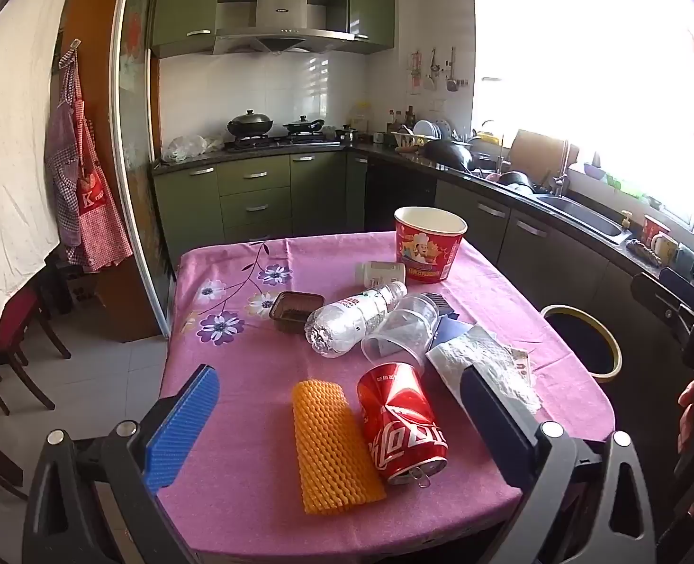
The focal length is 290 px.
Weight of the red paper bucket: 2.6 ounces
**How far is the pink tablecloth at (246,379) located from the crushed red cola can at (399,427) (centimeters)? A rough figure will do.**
19 centimetres

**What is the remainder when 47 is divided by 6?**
The remainder is 5

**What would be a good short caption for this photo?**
Empty packaging on a kitchen table

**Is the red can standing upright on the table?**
No, the red can is lying on its side.

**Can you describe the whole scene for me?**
A kitchen table with a pink flowered cloth holds used packaging, including a dented red can, a clear plastic bottle, a plastic cup, an orange foam net and a red paper bucket. Behind it are green and dark cabinets, a stove with pots under a range hood, and a counter with a sink beside a bright window. Two gripper fingers reach in from the bottom of the view.

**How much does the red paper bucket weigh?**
The red paper bucket weighs 2.6 ounces.

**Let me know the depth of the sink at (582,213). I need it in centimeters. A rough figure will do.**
92 centimetres

